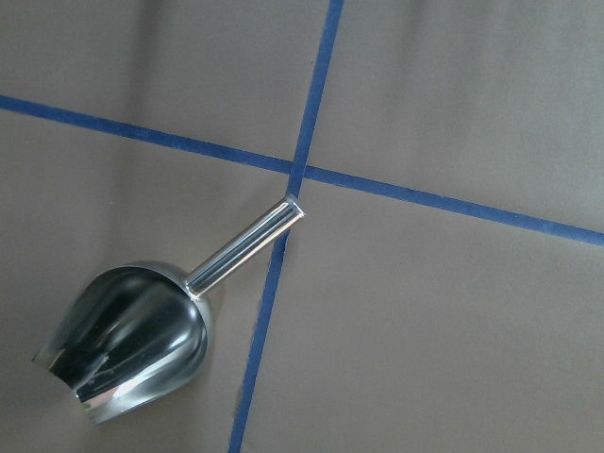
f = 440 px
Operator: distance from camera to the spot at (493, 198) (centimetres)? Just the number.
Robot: 34.0
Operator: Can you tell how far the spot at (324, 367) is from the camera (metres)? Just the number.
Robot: 0.353
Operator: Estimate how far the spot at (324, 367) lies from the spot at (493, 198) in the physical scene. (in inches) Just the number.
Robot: 7.4
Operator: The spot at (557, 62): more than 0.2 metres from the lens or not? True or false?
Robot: True
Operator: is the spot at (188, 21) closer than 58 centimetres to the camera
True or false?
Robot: True
